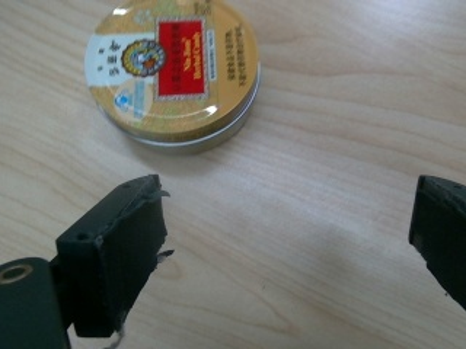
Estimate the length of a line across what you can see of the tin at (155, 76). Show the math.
True size ≈ 6.8 cm
Edge pixels: (86, 76), (259, 76)
Size in the image = 259 - 86 = 173 px
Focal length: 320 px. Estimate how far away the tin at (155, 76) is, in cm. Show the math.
Depth = focal length * true size / size in the image = 320 * 6.8 / 173 = 12.6 cm
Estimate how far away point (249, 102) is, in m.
0.131
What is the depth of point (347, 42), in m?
0.163
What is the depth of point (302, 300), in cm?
12.3
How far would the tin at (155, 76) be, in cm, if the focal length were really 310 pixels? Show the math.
Depth = focal length * true size / size in the image = 310 * 6.8 / 173 = 12.2 cm
